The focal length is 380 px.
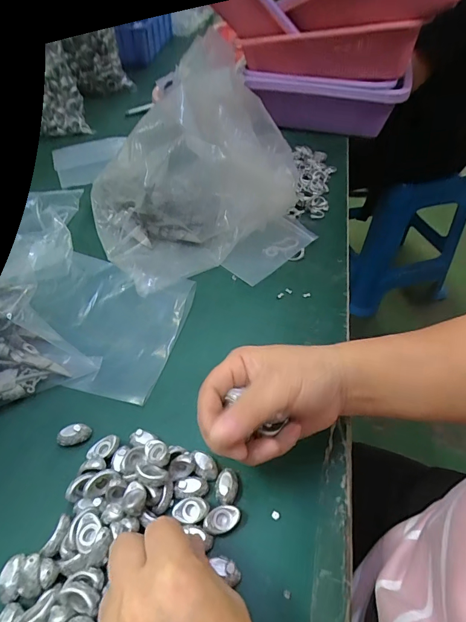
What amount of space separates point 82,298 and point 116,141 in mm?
361

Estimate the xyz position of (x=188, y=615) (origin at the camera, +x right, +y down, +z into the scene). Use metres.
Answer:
(-0.020, 0.138, 0.171)

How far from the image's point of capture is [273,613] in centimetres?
24.1

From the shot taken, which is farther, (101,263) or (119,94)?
(119,94)

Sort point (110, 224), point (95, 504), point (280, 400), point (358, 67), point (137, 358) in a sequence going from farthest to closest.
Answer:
point (358, 67) → point (110, 224) → point (137, 358) → point (95, 504) → point (280, 400)

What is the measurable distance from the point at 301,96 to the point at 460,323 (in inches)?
19.13

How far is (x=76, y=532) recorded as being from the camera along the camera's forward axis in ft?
0.84

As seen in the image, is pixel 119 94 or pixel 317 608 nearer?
pixel 317 608

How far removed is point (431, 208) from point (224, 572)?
3.721 ft

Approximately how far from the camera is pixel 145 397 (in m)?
0.35

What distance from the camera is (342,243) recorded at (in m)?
0.49

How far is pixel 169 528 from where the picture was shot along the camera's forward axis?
21.3 centimetres

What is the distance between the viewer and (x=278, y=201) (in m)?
0.45

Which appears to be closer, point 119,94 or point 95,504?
point 95,504

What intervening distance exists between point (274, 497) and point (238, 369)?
0.356 feet

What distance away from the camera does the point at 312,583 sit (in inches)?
9.97

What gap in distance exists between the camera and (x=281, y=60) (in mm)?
647

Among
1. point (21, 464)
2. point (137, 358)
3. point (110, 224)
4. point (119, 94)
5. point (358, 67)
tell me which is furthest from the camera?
point (119, 94)

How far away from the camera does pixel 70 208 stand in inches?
21.24

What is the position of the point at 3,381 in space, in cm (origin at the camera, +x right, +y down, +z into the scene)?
(-20.7, 6.4, 34.1)

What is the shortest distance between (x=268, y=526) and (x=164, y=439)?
10.7cm

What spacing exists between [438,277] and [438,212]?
8.36 inches

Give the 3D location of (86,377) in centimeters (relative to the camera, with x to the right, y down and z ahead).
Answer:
(-14.0, 6.4, 36.1)
